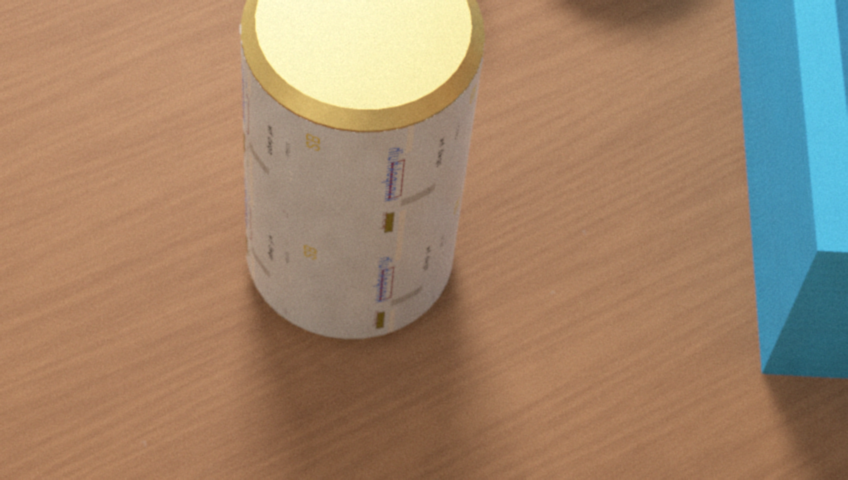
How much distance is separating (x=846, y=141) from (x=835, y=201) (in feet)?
0.072

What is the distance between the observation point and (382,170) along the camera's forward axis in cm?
52.6

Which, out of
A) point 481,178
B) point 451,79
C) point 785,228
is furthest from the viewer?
point 481,178

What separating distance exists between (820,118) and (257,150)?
0.546 ft

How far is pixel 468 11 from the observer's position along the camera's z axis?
0.527 metres

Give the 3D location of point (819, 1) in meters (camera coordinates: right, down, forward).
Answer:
(0.121, -0.073, 0.597)

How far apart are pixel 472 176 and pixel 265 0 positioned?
0.465ft

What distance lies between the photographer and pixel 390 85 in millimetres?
512

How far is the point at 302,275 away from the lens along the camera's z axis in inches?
22.79

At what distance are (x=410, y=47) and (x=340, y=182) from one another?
4.2cm

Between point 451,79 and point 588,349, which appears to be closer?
point 451,79

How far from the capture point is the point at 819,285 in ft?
1.858

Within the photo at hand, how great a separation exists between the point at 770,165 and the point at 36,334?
0.236m

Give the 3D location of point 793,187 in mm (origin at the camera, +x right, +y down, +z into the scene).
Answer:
(111, -16, 584)

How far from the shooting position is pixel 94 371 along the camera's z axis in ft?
1.965

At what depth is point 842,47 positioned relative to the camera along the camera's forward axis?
0.680 m

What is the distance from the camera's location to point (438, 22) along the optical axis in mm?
524

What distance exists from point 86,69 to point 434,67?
0.184m

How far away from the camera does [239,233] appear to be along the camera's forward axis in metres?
0.628

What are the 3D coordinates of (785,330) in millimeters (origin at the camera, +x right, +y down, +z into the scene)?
(109, 27, 589)

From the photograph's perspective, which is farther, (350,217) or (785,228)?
(785,228)

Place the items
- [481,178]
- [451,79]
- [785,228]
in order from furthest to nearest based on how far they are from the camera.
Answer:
[481,178] > [785,228] > [451,79]
